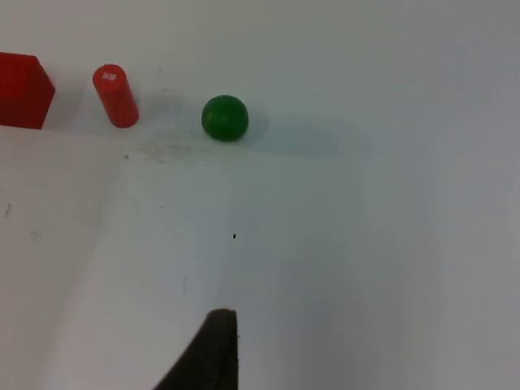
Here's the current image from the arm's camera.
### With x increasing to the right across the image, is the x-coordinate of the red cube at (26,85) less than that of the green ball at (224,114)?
Yes.

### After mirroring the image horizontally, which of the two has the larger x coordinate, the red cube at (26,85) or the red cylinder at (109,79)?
The red cube.

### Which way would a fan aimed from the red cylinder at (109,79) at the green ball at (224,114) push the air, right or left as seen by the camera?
Right.

